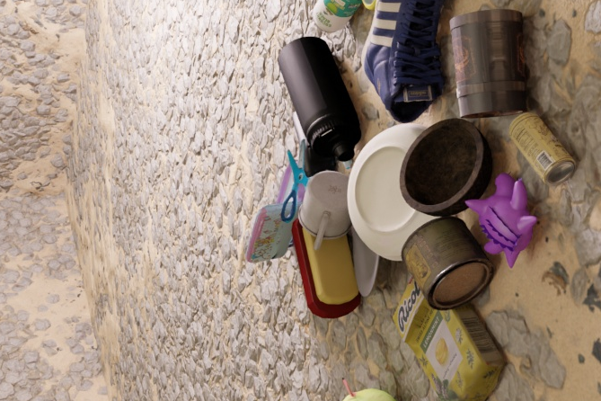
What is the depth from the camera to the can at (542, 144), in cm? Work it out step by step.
Opposite edges: (515, 116), (567, 180)
Physical size parallel to the image plane ≈ 8.6 cm
Apparent size = √((567 − 515)² + (180 − 116)²) = 82 px
Focal length ≈ 820 px
Distance from the camera = focal length × physical size / apparent size = 820 × 8.6 / 82 = 86.0 cm
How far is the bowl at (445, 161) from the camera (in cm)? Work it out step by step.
Opposite edges: (446, 118), (446, 216)
Physical size parallel to the image plane ≈ 11.7 cm
Apparent size = 216 − 118 = 98 px
Distance from the camera = focal length × physical size / apparent size = 820 × 11.7 / 98 = 97.9 cm
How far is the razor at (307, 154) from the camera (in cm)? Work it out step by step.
Opposite edges: (293, 115), (337, 168)
Physical size parallel to the image plane ≈ 11.3 cm
Apparent size = √((337 − 293)² + (168 − 115)²) = 69 px
Distance from the camera = focal length × physical size / apparent size = 820 × 11.3 / 69 = 134.3 cm
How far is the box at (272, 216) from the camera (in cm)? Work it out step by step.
Opposite edges: (289, 150), (259, 262)
Physical size parallel to the image plane ≈ 19.6 cm
Apparent size = √((289 − 259)² + (262 − 150)²) = 116 px
Distance from the camera = focal length × physical size / apparent size = 820 × 19.6 / 116 = 138.6 cm
